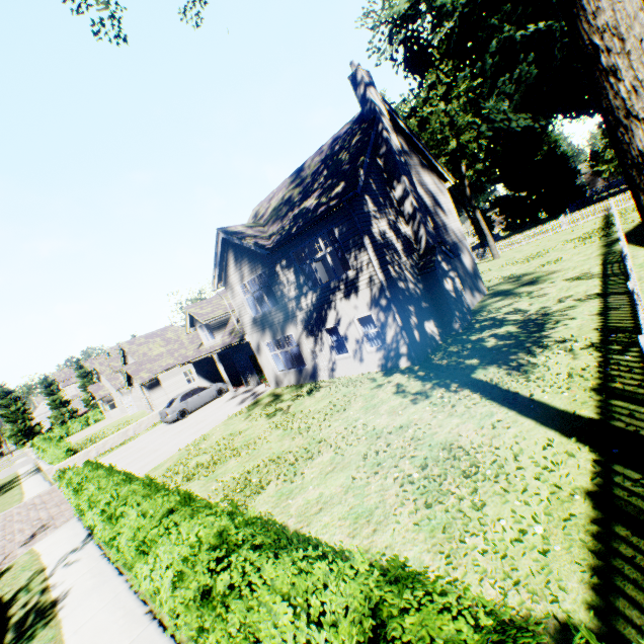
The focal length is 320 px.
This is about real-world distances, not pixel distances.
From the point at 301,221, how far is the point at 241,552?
40.6 feet

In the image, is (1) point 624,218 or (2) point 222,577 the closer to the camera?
(2) point 222,577

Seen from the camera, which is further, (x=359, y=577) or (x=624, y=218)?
(x=624, y=218)

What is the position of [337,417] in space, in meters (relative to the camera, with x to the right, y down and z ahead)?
(0.52, 3.20, 10.85)

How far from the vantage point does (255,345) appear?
19.2 m

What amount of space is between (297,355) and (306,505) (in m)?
10.8

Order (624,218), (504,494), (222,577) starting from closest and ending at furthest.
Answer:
1. (222,577)
2. (504,494)
3. (624,218)

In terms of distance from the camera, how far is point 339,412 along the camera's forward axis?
11.3 metres

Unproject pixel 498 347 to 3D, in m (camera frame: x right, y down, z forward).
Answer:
(5.90, 0.85, 10.82)

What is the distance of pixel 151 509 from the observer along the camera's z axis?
5.84 metres

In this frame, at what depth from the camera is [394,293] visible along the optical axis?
12.5m

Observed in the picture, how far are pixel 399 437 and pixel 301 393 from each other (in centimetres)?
838

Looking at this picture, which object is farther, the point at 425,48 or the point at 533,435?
the point at 425,48

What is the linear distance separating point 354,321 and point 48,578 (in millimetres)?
12213

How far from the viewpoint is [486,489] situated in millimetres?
5343

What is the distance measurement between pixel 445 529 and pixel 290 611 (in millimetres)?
3329

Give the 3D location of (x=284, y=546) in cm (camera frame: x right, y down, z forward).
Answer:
(-45, 263, 380)

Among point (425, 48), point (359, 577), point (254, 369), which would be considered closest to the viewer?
point (359, 577)

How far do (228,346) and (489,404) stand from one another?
54.2ft

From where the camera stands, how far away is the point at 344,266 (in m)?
13.8

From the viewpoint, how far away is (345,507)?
6.39 m

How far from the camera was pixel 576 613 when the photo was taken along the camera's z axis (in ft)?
10.9

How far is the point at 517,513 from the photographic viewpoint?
184 inches
